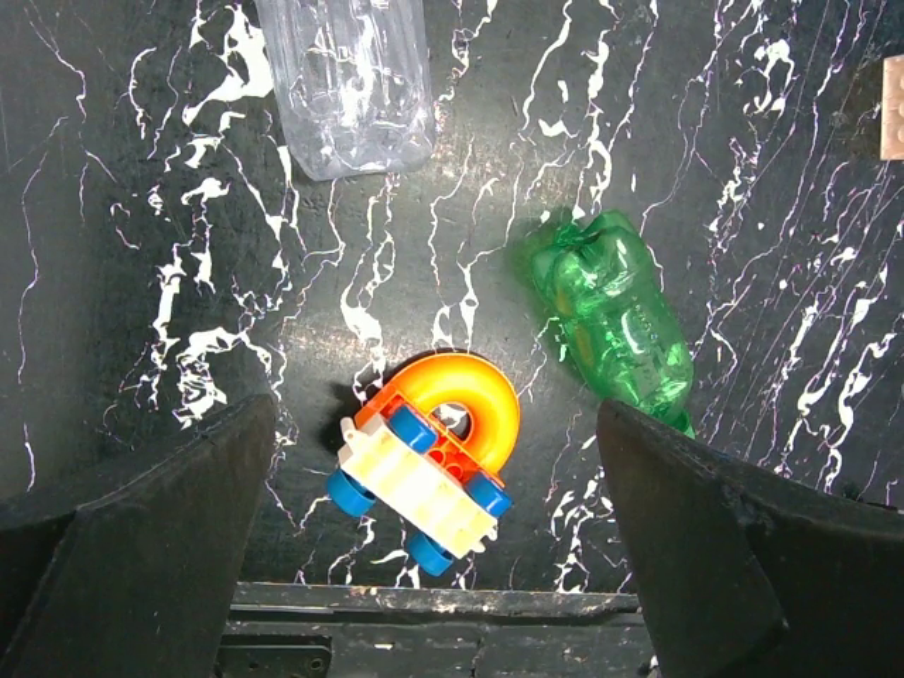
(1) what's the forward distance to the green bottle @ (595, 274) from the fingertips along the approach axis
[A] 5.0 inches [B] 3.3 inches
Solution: [A]
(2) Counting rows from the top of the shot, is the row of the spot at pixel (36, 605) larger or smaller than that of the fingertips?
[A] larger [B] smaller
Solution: [A]
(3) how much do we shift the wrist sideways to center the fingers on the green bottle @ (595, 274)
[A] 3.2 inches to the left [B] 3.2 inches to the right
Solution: [B]
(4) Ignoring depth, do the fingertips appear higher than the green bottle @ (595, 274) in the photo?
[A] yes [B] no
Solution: [B]
